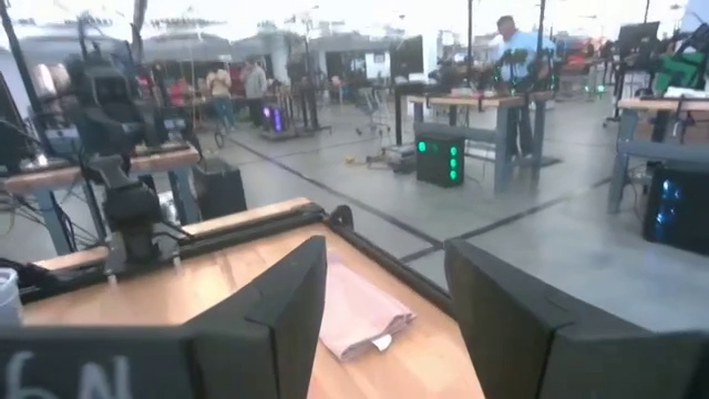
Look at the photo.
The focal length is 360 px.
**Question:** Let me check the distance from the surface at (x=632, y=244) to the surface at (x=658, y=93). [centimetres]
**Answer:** 115.7

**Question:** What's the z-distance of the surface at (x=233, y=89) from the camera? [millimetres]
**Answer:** 5042

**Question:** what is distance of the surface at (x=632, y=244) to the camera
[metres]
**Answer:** 2.280

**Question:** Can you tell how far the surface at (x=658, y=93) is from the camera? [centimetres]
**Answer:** 255.6

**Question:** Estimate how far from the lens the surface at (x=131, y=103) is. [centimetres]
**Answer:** 52.5

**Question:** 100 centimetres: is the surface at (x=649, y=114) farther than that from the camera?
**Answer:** Yes.

